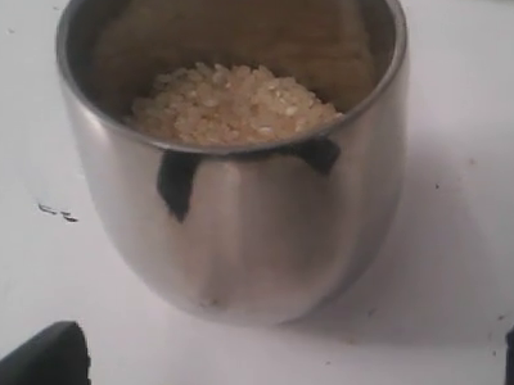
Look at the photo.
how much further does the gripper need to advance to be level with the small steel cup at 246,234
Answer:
8 millimetres
